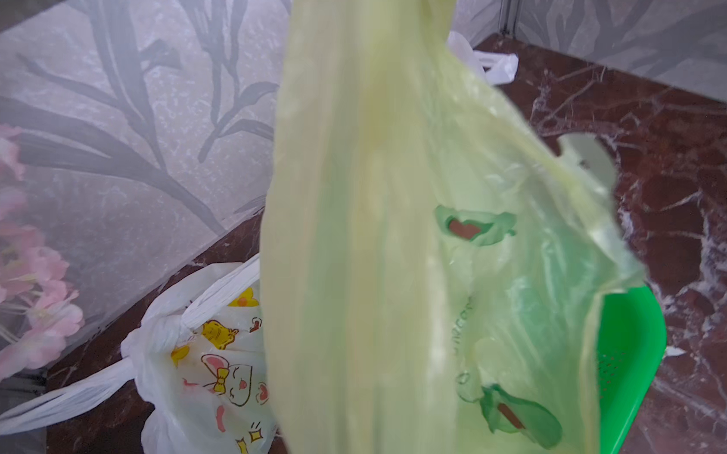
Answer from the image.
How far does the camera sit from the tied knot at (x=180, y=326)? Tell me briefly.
From where the picture was taken, the tied knot at (x=180, y=326) is about 11.5 inches away.
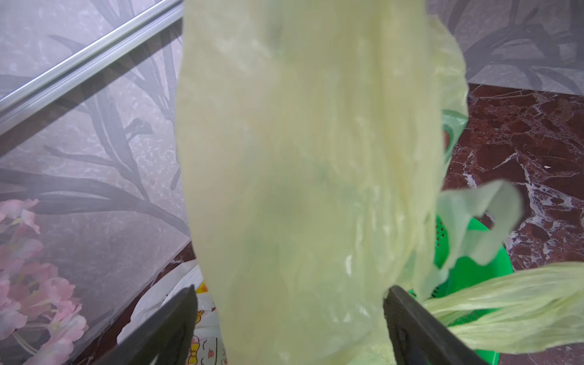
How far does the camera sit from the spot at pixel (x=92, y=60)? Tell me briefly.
From where the picture was taken, the spot at pixel (x=92, y=60) is about 12.5 inches away.
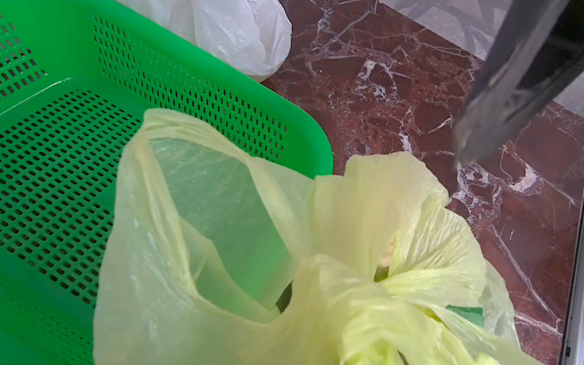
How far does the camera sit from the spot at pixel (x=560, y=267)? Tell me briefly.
From where the picture was taken, the spot at pixel (x=560, y=267) is about 14.9 inches away.
